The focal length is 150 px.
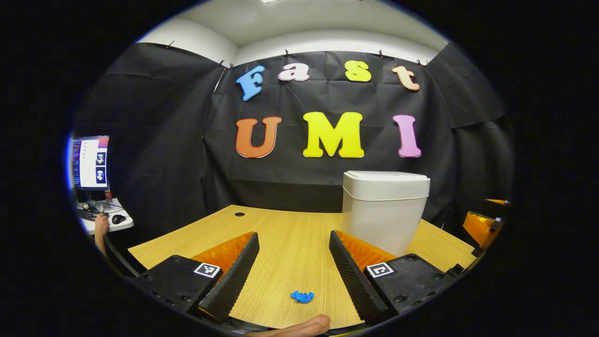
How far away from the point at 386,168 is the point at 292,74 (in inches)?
35.26

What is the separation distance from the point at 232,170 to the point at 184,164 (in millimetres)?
333

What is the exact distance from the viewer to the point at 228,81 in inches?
33.75

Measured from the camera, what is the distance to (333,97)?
2.519 feet

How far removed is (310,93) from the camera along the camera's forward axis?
0.783 metres

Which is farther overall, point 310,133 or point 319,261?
point 310,133

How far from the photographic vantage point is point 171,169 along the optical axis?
0.641 metres

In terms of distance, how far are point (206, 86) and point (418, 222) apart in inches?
55.37

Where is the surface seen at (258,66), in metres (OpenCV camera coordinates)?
(-0.303, -0.937, 0.832)

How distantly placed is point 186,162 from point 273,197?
610 millimetres

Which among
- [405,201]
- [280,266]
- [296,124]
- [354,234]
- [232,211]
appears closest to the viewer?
[405,201]

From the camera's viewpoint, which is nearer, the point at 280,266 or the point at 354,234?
the point at 354,234

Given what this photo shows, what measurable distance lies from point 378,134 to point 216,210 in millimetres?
1112

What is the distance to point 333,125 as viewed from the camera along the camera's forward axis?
2.522 ft

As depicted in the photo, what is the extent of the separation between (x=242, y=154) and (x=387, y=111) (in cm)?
91.2

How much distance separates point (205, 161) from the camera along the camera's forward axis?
32.99 inches

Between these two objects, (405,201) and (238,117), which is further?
(238,117)

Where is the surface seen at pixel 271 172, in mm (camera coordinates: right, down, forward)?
(-142, -12, 795)

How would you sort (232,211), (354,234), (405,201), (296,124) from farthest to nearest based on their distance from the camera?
1. (296,124)
2. (232,211)
3. (354,234)
4. (405,201)

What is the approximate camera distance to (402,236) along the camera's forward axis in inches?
9.60

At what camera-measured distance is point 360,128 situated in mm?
742

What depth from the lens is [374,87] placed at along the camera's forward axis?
71.6 centimetres

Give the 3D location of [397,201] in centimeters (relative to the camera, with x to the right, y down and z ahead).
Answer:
(19.1, 5.9, 23.7)
